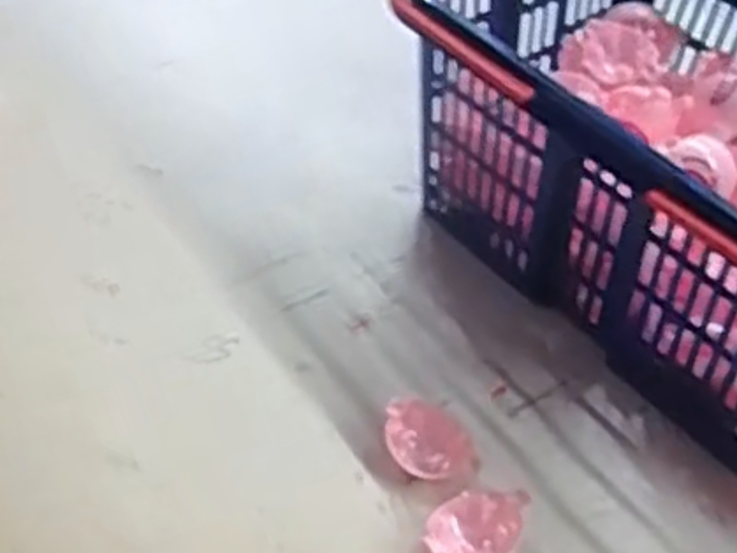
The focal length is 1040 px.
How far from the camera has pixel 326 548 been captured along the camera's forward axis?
355 millimetres

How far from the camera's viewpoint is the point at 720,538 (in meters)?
0.370

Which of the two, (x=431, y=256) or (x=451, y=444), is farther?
(x=431, y=256)

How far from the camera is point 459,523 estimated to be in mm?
355

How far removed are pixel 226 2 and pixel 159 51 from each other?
0.064m

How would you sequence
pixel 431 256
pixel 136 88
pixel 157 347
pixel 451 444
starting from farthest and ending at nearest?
pixel 136 88 > pixel 431 256 > pixel 157 347 > pixel 451 444

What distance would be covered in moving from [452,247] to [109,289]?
0.150m

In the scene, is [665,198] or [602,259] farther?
[602,259]

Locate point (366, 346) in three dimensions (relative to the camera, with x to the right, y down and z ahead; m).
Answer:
(0.000, 0.029, 0.423)

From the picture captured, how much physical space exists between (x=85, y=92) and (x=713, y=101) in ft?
0.963

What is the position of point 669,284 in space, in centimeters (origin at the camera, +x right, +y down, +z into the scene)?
(10.6, 0.3, 36.4)

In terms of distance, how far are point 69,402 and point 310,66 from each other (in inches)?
9.30

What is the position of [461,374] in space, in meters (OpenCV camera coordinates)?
(0.038, 0.040, 0.416)

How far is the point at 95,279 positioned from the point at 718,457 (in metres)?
0.262

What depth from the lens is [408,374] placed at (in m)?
0.413

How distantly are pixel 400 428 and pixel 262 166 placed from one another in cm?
16.9

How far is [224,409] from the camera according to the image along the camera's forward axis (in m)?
0.397

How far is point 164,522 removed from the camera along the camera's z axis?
1.187 feet

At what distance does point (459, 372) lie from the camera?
0.417m

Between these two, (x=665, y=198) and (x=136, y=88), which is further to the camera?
(x=136, y=88)

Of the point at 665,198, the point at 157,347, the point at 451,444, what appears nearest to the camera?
the point at 665,198

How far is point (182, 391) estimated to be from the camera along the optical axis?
40.1 cm

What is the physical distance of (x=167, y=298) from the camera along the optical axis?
43.5cm
